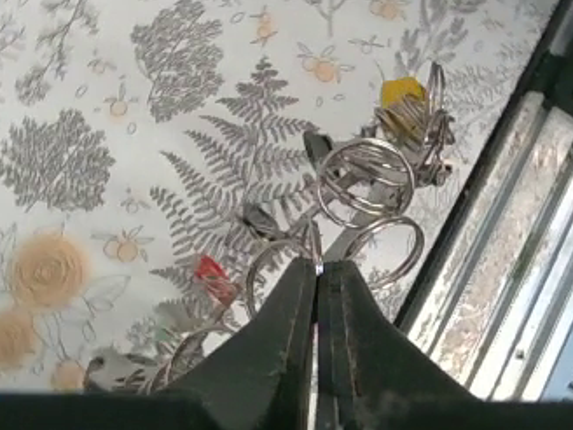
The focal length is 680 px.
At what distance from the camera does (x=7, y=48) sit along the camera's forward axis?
1.259 ft

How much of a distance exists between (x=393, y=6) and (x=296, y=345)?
35.9 cm

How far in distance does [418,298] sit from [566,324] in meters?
0.094

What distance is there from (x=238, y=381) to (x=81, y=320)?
0.310 m

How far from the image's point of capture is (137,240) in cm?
38.0

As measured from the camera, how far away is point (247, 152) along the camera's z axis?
1.290 ft

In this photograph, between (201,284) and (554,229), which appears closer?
(201,284)

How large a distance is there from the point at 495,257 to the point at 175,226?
0.189 metres

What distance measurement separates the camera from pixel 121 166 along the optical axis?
384 mm

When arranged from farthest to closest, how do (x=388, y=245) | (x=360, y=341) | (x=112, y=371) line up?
(x=388, y=245), (x=112, y=371), (x=360, y=341)

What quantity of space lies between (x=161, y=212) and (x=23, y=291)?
8.2 cm

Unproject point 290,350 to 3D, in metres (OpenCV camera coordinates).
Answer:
(0.001, 0.018, 0.093)

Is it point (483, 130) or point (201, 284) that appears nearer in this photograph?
point (201, 284)

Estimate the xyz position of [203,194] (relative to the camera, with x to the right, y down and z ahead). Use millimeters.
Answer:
(-46, -12, 387)

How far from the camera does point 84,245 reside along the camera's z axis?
14.82 inches

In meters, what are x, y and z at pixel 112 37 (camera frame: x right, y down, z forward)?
(-0.099, -0.102, 0.392)

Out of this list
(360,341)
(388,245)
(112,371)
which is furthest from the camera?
(388,245)

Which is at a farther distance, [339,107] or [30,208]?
[339,107]

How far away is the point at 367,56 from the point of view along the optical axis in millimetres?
409

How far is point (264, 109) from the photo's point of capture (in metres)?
0.398

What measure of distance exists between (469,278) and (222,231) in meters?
0.148

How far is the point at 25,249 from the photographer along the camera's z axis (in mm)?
372

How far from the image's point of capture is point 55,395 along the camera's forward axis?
0.035 m
